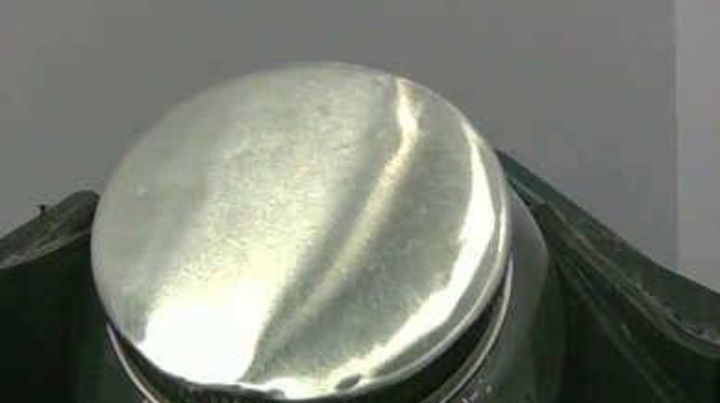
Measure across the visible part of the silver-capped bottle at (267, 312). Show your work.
True size ~ 5.4 cm
Endpoints: (102, 312), (559, 312)
Size in the image = 559 - 102 = 457 px
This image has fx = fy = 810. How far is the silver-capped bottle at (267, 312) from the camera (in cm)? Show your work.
Depth = focal length * true size / size in the image = 810 * 5.4 / 457 = 9.6 cm
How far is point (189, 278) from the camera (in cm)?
9.7
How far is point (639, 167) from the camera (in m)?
0.520
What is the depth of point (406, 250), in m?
0.098
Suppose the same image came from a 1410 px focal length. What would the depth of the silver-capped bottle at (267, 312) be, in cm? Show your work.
Depth = focal length * true size / size in the image = 1410 * 5.4 / 457 = 16.7 cm
